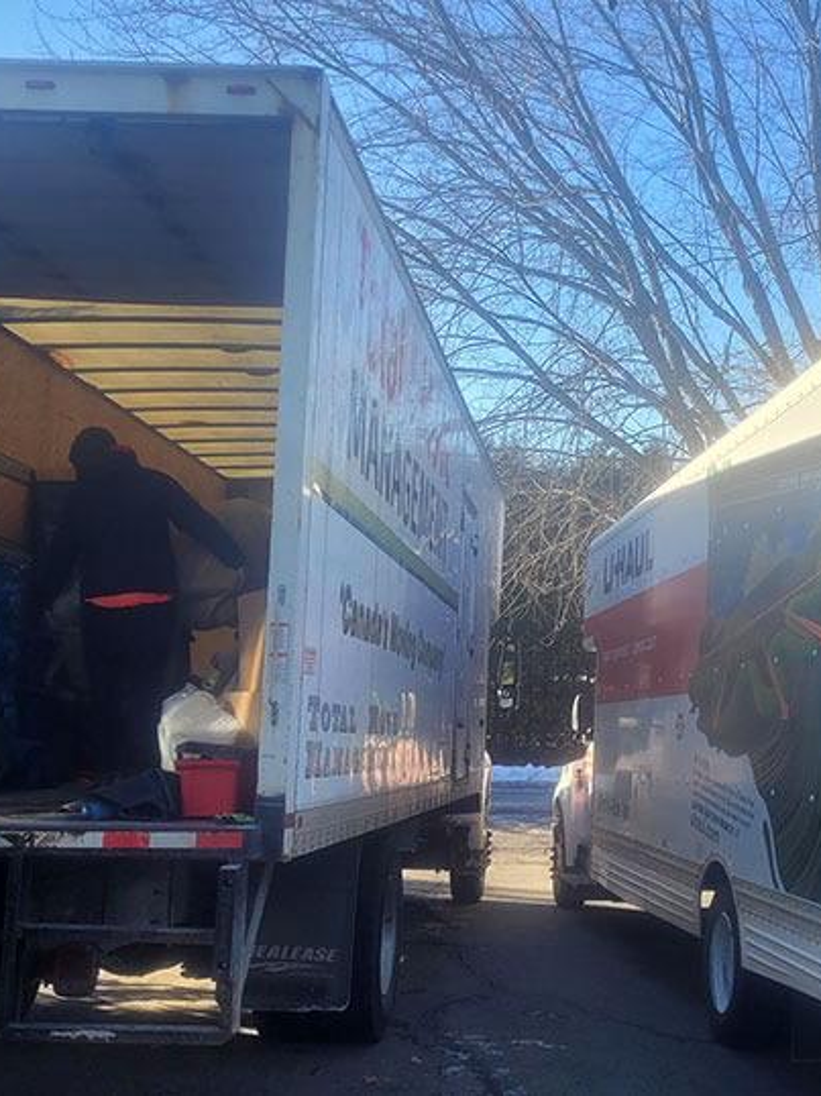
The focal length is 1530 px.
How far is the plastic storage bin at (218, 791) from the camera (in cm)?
521.1
